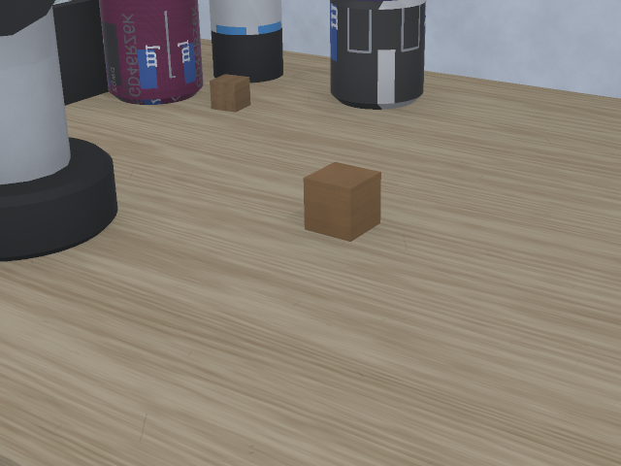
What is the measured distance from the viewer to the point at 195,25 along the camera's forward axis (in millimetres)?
746

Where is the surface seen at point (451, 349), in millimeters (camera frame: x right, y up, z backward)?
(59, -49, -406)

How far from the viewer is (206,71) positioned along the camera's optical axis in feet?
2.765

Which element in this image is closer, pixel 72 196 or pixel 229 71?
pixel 72 196

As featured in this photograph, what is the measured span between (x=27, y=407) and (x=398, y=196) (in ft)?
0.873

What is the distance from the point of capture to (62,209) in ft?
1.614

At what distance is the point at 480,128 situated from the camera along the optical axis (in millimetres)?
681

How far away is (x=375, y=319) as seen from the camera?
43.0cm

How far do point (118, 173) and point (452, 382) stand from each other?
30.4 cm

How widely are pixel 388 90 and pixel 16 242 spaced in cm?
32.8

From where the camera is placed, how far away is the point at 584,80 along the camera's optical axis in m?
0.900

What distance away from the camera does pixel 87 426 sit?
0.360 metres

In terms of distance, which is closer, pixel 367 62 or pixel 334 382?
pixel 334 382

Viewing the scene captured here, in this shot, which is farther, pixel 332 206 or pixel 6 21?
pixel 332 206

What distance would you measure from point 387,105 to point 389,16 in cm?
6.6

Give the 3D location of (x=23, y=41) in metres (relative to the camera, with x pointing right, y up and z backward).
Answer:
(-0.141, 0.094, -0.476)

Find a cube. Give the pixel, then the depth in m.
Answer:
(230, 92), 0.723 m

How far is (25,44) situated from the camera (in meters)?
0.477
